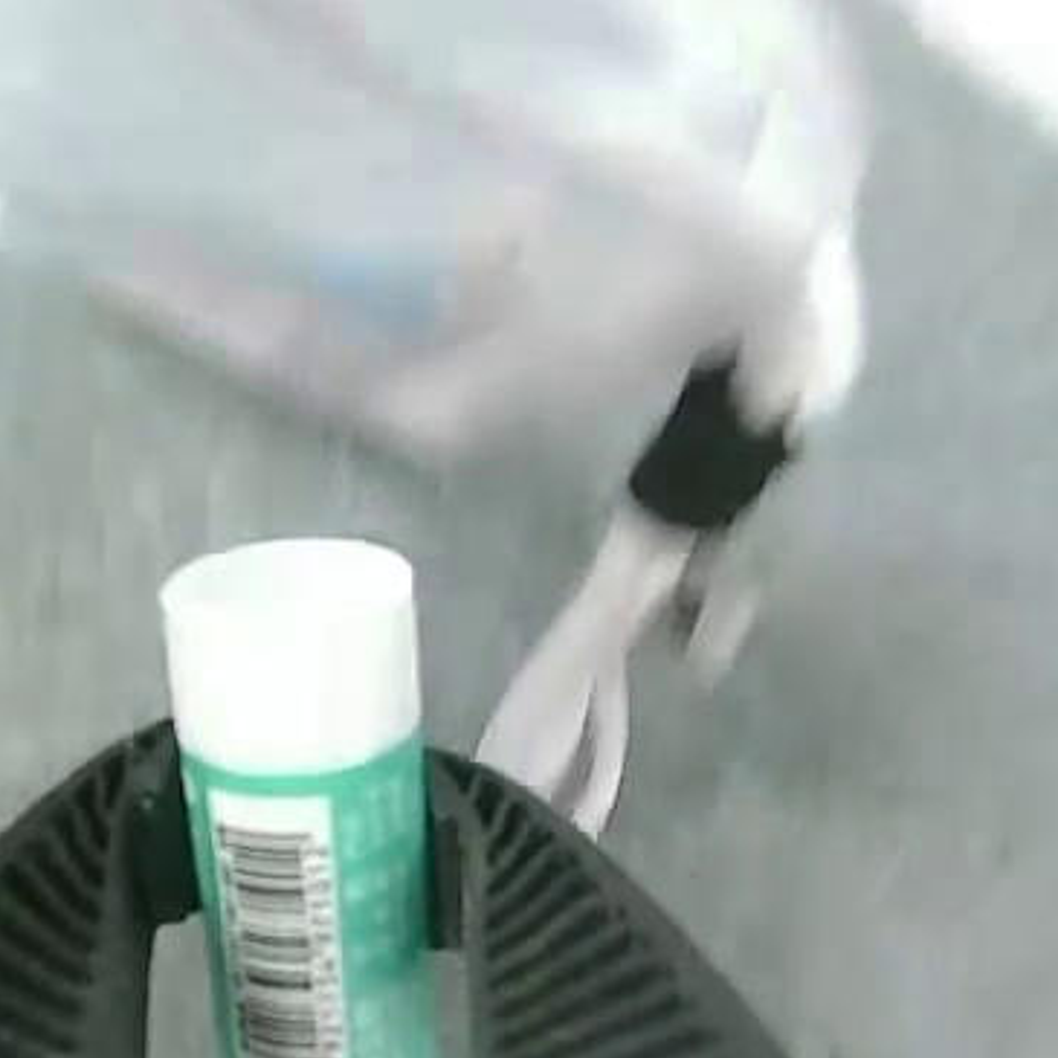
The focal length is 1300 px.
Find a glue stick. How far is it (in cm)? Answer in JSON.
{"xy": [291, 633], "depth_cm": 11.0}
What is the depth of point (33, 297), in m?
0.337
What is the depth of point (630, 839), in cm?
27.9
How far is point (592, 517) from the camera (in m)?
0.321
